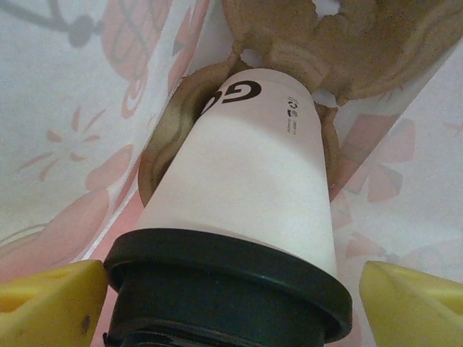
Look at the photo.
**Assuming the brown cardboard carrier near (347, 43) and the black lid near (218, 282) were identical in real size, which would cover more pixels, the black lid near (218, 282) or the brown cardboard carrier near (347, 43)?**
The black lid.

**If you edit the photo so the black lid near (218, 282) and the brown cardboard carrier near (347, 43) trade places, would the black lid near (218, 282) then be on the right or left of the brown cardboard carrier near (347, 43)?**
Right.

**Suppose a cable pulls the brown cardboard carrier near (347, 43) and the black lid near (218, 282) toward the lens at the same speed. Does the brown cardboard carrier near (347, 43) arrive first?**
No.

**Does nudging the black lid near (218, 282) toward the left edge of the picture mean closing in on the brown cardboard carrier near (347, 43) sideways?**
No.

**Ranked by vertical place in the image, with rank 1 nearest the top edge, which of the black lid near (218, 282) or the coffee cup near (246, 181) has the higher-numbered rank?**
The black lid.

